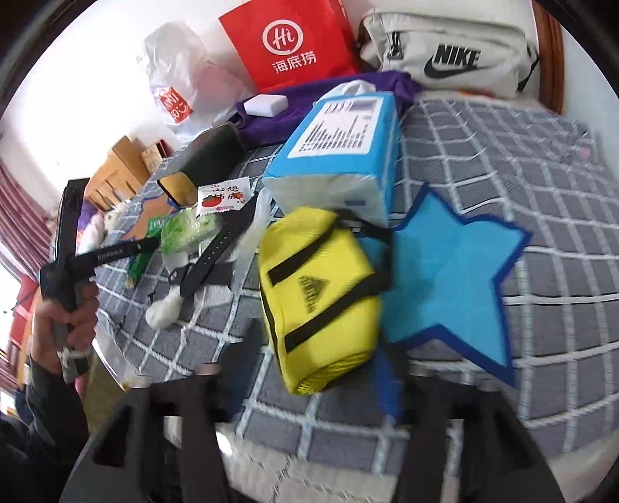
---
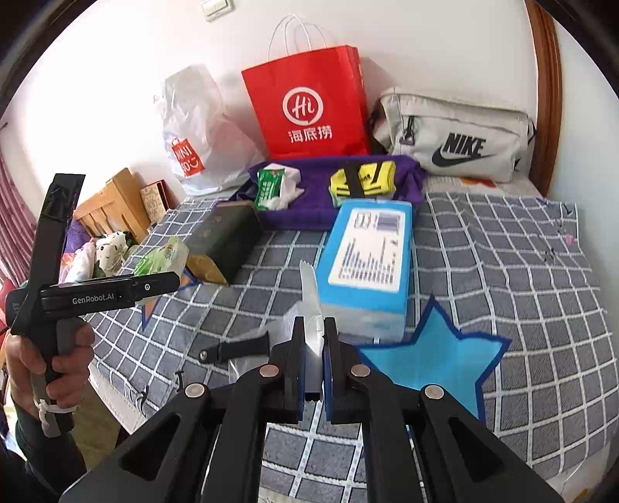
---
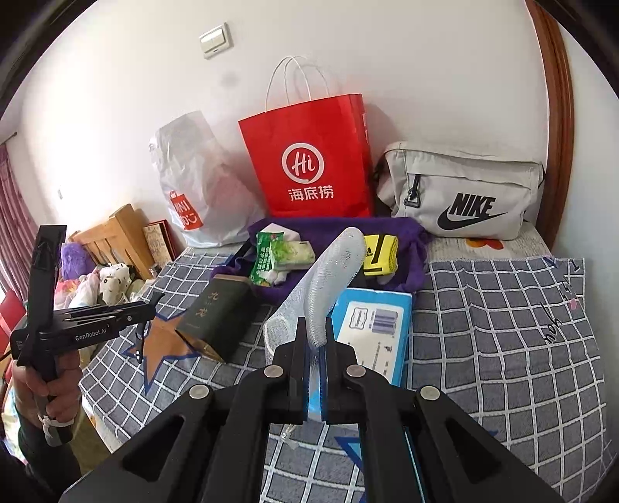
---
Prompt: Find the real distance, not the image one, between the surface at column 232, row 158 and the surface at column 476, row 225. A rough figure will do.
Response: 60 cm

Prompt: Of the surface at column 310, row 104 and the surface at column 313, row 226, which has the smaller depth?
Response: The surface at column 310, row 104

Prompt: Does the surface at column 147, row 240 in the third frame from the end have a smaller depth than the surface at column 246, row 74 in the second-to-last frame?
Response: Yes

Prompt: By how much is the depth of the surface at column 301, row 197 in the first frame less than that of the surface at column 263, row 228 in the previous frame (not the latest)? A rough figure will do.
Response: 20 cm

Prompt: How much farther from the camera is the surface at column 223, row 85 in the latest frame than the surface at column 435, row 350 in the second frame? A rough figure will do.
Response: 25 cm

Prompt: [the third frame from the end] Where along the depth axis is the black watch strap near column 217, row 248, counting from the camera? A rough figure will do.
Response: 21 cm

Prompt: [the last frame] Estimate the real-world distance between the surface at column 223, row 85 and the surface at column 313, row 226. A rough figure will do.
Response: 44 cm

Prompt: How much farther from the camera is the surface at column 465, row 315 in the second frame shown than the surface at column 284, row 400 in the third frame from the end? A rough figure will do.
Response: 8 cm

